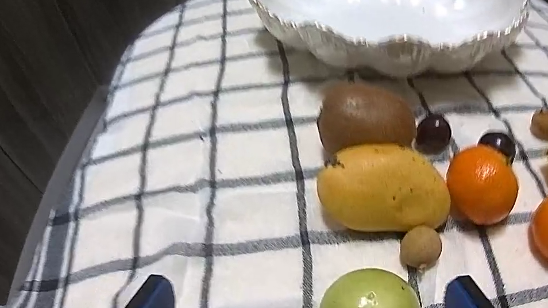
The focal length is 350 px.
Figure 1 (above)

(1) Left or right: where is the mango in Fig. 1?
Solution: right
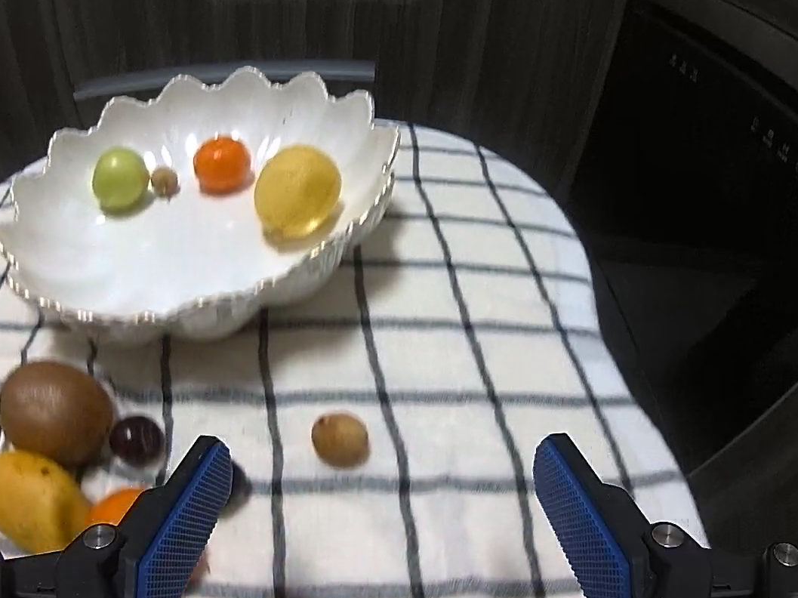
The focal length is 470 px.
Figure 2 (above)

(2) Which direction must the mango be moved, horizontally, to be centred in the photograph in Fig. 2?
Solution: right
